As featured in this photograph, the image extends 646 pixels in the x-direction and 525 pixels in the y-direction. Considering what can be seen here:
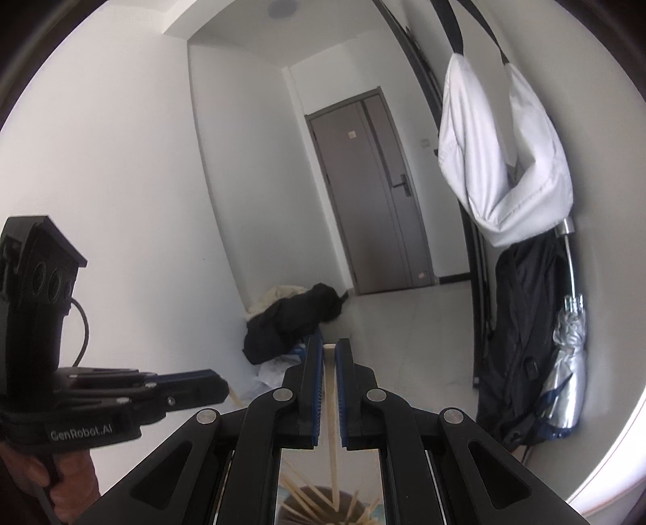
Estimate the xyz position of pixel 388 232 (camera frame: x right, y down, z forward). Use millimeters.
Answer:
(560, -467, 2331)

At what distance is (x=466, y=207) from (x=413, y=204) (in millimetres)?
2014

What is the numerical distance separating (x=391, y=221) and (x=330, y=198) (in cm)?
65.6

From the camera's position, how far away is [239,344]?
123.6 centimetres

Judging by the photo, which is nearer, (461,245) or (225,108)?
(225,108)

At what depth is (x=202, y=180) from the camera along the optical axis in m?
1.135

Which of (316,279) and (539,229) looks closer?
(539,229)

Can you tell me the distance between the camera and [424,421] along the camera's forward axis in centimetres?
7.0

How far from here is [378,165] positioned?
2139 millimetres

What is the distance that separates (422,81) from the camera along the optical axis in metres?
0.619

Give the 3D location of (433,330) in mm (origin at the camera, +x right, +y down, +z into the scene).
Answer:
(678, 331, 1517)

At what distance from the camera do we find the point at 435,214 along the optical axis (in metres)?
2.087

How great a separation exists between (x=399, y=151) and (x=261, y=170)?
4.108 feet

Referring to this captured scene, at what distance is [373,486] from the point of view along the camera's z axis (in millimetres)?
631

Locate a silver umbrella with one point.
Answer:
(565,364)

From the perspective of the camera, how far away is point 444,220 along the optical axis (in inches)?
81.29

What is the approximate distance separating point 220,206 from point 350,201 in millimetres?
1426

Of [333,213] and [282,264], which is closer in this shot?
[282,264]
